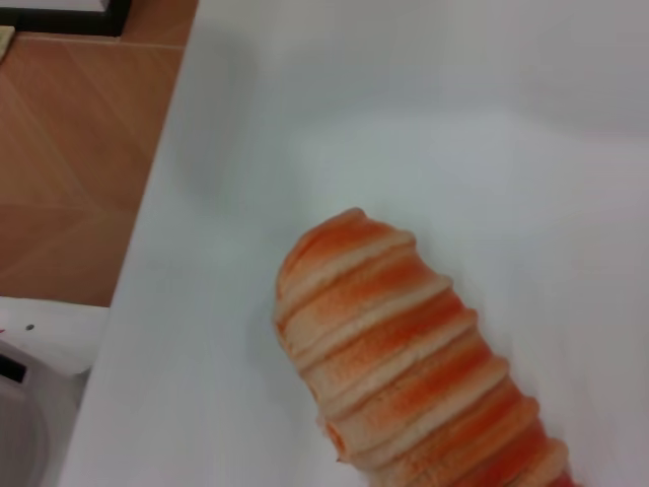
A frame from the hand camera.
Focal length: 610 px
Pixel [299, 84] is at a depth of 29.6 centimetres.
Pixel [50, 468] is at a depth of 61.9 centimetres.
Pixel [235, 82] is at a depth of 29.9 centimetres.
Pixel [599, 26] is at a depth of 29.9 centimetres.
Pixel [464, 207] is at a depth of 26.4 centimetres.
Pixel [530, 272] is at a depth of 25.0 centimetres.
